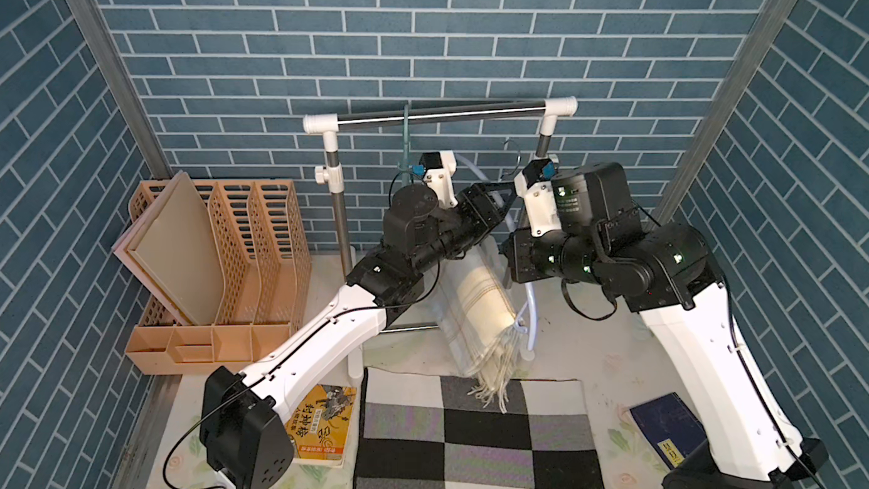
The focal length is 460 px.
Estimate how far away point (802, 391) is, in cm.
76.7
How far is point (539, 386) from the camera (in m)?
0.987
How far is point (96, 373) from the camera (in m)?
0.846
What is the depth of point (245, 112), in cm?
96.6
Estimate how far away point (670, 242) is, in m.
0.424
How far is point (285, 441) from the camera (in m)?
0.498
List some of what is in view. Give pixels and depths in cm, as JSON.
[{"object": "beige folder board", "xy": [174, 241], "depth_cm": 94.9}]
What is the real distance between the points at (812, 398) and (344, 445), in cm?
79.6
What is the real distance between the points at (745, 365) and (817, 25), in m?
0.700
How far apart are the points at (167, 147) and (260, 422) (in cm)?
82.2
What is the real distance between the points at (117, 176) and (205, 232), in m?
0.190
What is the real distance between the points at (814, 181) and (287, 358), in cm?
86.8
